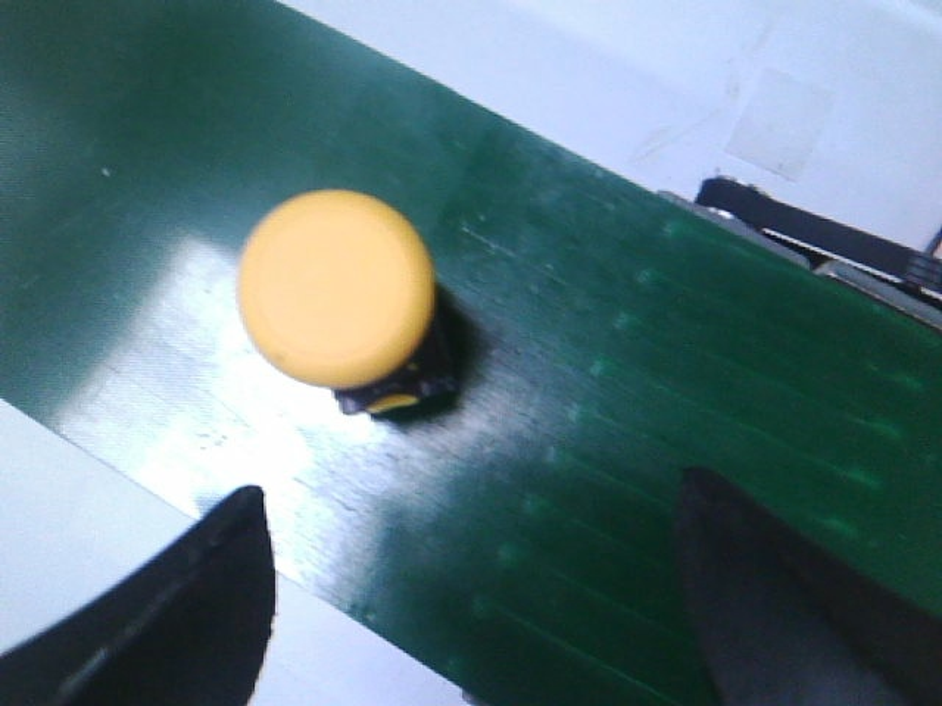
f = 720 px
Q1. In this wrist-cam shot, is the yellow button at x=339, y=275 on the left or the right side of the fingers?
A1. left

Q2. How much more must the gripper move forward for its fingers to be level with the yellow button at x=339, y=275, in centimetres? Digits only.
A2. 3.5

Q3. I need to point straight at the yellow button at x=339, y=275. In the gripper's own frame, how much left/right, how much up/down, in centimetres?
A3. 2.7 to the left and 3.3 up

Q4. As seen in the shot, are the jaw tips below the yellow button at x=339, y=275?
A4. yes

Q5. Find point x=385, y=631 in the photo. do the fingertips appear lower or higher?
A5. higher

